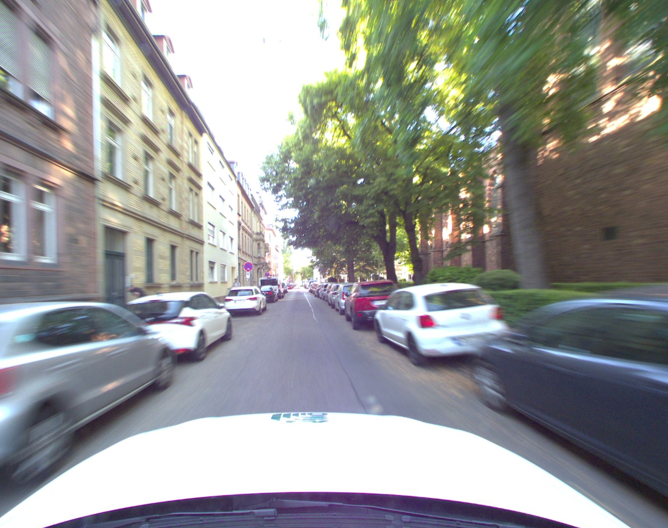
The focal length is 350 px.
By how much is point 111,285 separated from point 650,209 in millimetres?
20003

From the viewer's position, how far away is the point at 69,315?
128 inches

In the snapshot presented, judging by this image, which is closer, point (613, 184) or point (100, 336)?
point (100, 336)

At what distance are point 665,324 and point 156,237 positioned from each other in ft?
52.4

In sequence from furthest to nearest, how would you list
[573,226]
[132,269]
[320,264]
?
[320,264]
[573,226]
[132,269]

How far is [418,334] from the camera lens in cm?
647

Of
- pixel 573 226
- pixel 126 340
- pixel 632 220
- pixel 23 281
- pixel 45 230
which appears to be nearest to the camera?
pixel 126 340

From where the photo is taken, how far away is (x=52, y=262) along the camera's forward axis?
813 cm

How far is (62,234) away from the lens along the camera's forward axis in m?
8.27

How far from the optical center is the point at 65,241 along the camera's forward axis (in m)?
8.38

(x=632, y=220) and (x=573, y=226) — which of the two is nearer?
(x=632, y=220)

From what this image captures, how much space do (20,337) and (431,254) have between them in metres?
49.6

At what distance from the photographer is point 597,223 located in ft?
55.7

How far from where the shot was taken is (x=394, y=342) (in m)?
7.82

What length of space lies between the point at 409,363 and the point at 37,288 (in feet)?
27.9

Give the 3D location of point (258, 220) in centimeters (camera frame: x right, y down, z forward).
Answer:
(-1222, -678, 5369)

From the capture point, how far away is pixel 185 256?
723 inches

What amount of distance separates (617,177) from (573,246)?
11.4 feet

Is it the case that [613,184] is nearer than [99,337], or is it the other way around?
[99,337]

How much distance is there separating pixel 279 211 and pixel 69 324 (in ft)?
93.0

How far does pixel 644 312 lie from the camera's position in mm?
2627

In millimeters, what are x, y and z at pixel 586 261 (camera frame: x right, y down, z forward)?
(11478, -80, 17547)

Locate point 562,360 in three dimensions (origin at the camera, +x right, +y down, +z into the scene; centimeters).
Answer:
(191, 81, 315)
